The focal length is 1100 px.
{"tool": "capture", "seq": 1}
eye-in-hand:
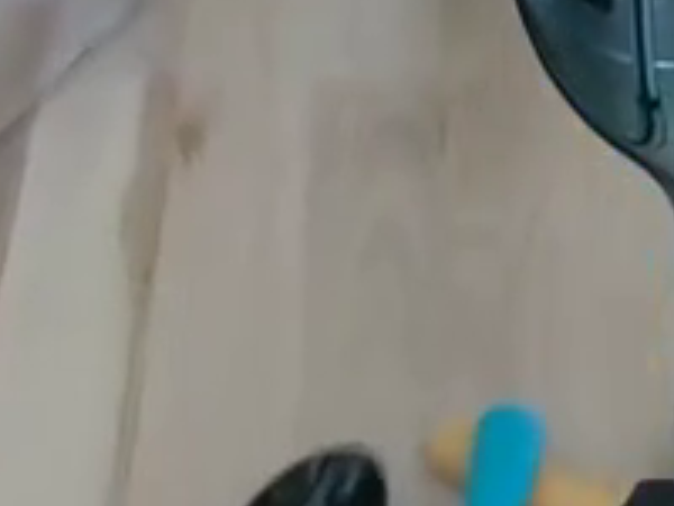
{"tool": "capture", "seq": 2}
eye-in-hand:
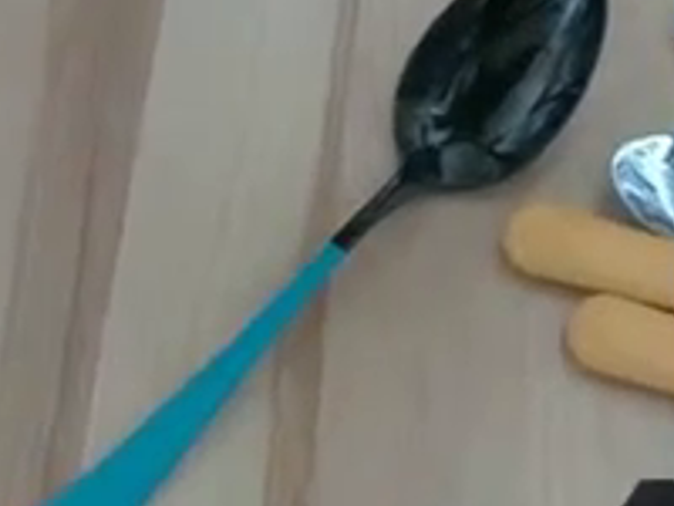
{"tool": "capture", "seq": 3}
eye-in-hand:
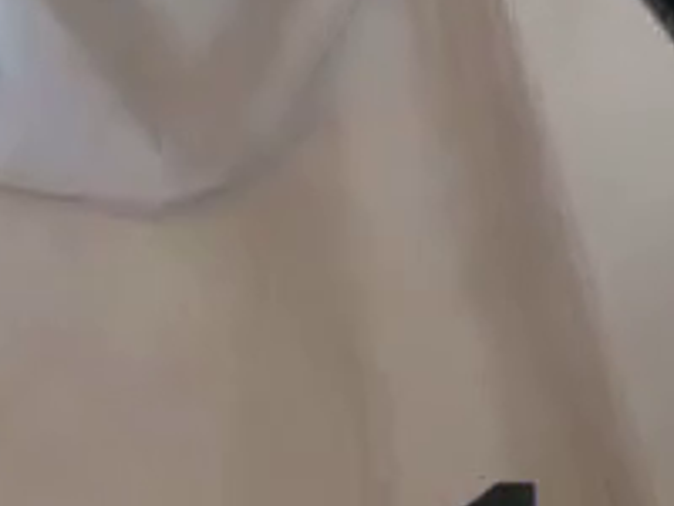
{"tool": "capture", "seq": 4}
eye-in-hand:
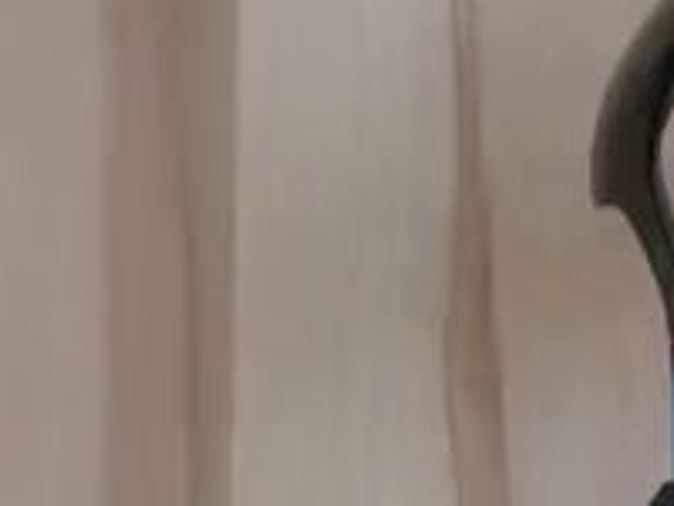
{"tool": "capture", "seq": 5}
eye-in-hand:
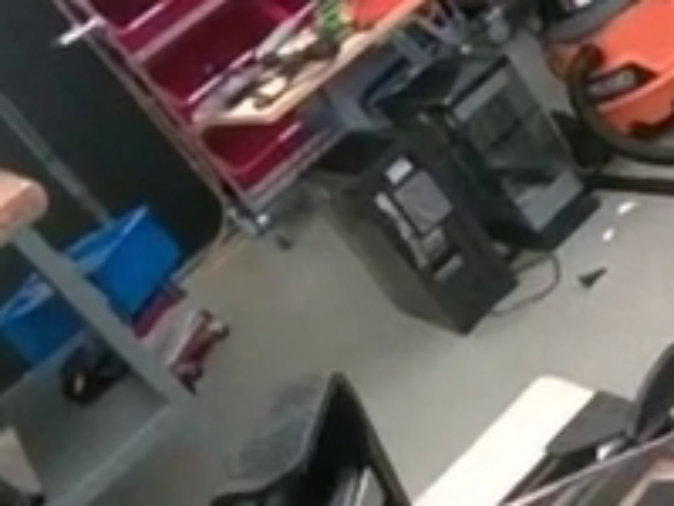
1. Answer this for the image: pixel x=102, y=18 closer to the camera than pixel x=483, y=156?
No
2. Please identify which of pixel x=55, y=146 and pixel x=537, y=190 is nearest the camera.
Pixel x=537, y=190
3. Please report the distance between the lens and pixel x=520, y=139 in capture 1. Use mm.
Around 388 mm
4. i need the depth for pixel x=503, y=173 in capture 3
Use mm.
Around 245 mm
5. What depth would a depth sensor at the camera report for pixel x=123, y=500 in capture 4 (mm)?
Around 191 mm
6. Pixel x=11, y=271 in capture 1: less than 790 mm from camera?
Yes
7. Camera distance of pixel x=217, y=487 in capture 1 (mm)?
Around 324 mm
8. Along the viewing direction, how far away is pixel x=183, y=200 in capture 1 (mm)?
Around 387 mm
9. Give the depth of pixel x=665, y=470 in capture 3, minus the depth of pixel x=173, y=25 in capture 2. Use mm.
-97 mm
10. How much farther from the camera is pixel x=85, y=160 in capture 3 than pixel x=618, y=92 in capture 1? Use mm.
181 mm
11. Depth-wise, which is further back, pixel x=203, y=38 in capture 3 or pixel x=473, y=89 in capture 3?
Pixel x=203, y=38 in capture 3
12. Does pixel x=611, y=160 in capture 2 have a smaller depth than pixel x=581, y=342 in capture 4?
No
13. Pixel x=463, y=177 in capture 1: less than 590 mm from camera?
Yes
